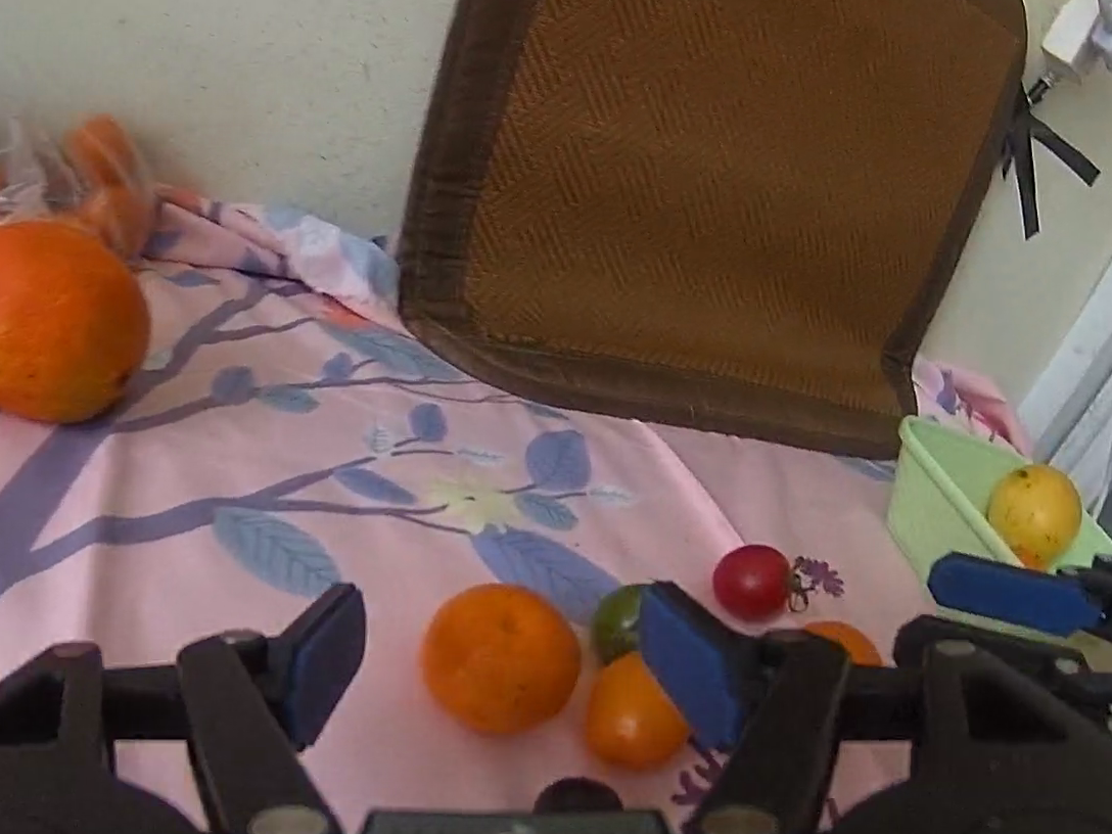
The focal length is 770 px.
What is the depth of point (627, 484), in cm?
32.1
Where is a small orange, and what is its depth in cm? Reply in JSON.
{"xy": [497, 653], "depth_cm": 18.3}
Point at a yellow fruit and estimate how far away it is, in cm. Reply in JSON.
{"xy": [1036, 510], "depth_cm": 37.1}
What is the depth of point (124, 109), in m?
0.324
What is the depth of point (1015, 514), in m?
0.381
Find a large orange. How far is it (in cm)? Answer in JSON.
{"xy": [43, 312], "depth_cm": 19.3}
